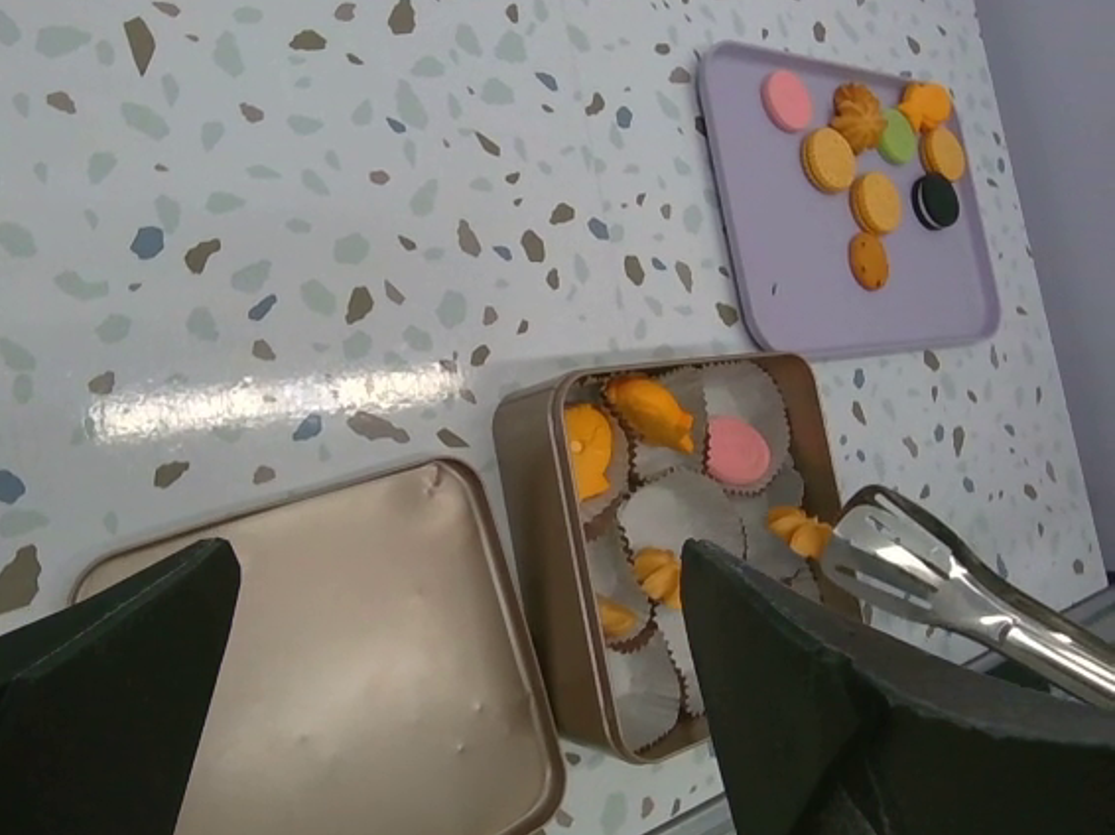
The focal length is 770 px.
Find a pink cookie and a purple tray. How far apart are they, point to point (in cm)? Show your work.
Pink cookie: pixel (785, 95), depth ~ 54.2 cm
Purple tray: pixel (788, 231), depth ~ 53.3 cm
Offset in the image plane ~ 9.9 cm
Depth offset = 54.2 - 53.3 = 0.9 cm
Distance = sqrt(offset in the image plane**2 + depth offset**2) = sqrt(9.9**2 + 0.9**2) = 9.9 cm
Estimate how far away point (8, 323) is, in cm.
29.4
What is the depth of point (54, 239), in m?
0.306
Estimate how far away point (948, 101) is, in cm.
63.0
